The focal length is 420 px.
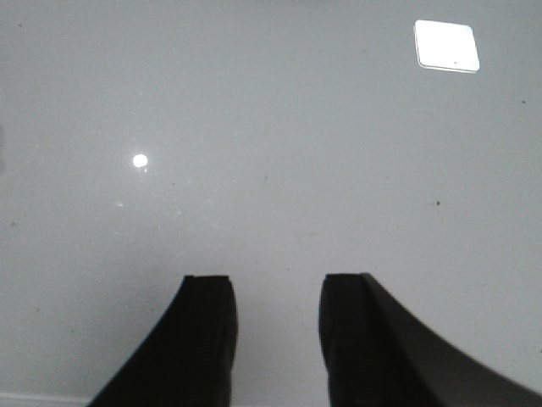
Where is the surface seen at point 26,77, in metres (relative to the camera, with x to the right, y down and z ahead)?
(-0.222, -0.107, 0.387)

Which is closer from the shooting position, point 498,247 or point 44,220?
point 44,220

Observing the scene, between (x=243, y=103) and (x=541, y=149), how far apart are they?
28.6 cm

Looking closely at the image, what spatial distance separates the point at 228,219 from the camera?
0.339 m

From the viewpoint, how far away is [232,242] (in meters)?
0.331

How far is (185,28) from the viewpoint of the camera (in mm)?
433

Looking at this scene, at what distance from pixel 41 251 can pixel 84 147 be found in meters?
0.094

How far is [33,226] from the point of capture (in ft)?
1.060

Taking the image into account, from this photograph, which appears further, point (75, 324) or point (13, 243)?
point (13, 243)

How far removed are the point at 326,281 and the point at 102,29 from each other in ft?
1.338

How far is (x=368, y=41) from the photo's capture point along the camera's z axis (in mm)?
447

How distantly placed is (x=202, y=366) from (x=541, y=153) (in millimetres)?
424

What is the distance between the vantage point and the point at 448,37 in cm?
45.9

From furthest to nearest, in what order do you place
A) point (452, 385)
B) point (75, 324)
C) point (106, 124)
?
point (106, 124) → point (75, 324) → point (452, 385)

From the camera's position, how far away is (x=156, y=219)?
0.334 meters

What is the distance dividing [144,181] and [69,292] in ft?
0.332

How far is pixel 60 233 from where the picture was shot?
1.058 feet

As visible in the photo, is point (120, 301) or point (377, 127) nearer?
point (120, 301)

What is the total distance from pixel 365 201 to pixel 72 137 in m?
0.258

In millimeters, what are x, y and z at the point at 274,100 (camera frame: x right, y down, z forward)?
(6, -89, 400)

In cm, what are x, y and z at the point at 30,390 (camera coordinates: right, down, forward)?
(-15.5, 12.8, 27.3)

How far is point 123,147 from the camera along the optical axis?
362mm

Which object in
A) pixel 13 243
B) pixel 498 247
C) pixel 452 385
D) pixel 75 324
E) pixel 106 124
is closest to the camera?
pixel 452 385
